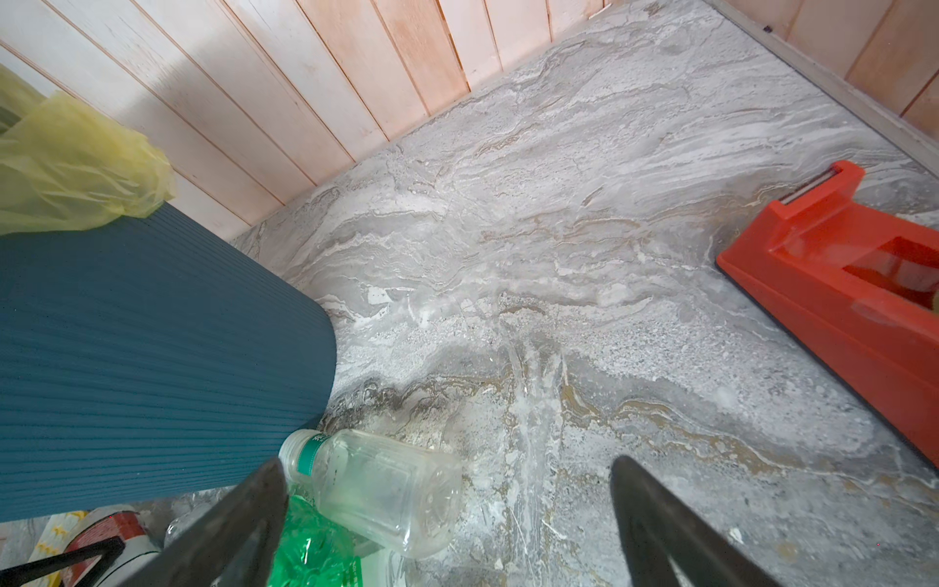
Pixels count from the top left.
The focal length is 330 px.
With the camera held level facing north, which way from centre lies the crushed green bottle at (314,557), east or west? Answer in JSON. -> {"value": "west"}
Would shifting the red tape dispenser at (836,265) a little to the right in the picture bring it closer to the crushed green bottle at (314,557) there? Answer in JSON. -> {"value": "no"}
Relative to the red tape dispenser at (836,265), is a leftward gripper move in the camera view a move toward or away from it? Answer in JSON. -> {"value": "away from"}
